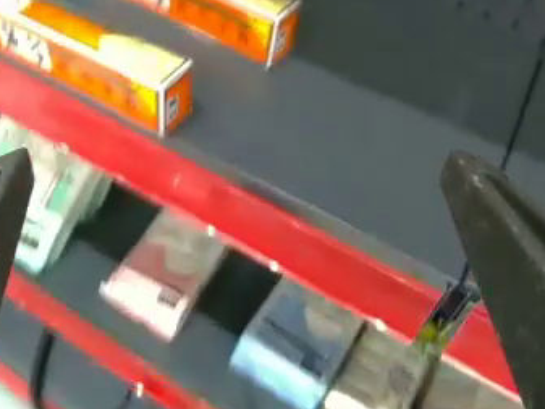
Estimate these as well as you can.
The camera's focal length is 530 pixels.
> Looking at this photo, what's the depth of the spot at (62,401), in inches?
37.8 in from the camera.
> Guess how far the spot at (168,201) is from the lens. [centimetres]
36.5 cm or so.
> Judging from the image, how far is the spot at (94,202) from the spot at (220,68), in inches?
They're about 17.8 in apart.
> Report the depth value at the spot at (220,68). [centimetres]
I'd estimate 41.2 cm.
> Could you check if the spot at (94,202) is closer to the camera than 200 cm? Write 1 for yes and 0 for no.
1
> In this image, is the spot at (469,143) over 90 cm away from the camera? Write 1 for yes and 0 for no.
0
